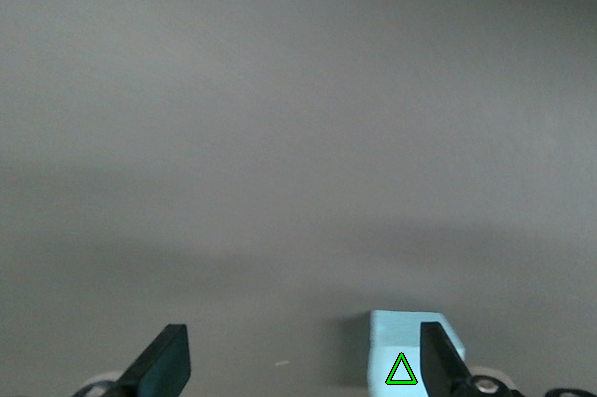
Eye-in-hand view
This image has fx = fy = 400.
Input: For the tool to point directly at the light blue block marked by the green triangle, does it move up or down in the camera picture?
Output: Down, in the camera frame.
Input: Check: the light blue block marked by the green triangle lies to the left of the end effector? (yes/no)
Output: no
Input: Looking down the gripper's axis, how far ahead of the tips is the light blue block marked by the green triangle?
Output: Around 118 mm forward.
